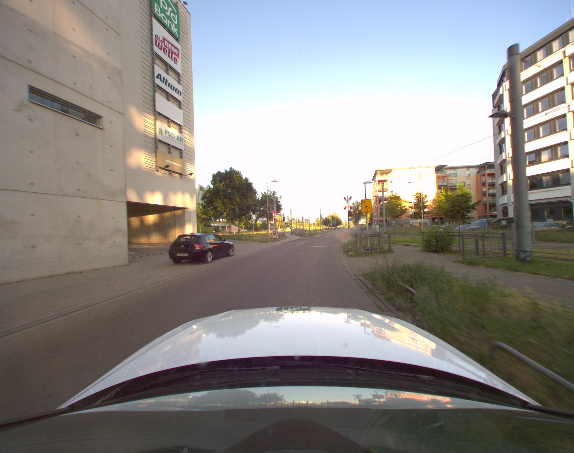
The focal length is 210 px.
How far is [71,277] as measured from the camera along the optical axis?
24.8 feet

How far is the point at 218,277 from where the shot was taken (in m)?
7.29

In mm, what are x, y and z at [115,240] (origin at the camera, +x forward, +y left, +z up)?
(9287, 7588, -639)

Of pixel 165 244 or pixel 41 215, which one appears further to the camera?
pixel 165 244

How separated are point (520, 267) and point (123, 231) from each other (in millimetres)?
14476

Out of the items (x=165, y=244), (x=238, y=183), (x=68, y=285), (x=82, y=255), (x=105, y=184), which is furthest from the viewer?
(x=238, y=183)

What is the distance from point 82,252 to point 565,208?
47.7 m

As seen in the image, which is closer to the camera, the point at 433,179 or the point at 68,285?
the point at 68,285

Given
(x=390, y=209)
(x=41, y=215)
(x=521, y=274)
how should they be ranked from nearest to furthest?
(x=521, y=274) < (x=41, y=215) < (x=390, y=209)

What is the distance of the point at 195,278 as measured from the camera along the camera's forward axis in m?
7.17

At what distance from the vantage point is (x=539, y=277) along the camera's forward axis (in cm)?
526

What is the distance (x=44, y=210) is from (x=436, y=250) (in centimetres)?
1548

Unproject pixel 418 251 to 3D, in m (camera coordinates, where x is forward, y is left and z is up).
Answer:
(11.44, -6.80, -1.36)

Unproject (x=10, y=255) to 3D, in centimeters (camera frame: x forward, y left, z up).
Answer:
(648, 848, -90)

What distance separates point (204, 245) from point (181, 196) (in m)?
13.5

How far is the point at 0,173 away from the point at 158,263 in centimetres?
581

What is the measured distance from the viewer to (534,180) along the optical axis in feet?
102

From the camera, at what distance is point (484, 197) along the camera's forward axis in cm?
5961

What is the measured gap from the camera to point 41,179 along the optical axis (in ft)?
23.6

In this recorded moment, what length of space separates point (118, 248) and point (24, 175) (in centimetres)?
376

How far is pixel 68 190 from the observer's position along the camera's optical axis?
786 cm

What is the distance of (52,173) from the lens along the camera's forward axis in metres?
7.45

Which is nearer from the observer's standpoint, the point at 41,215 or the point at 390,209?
the point at 41,215
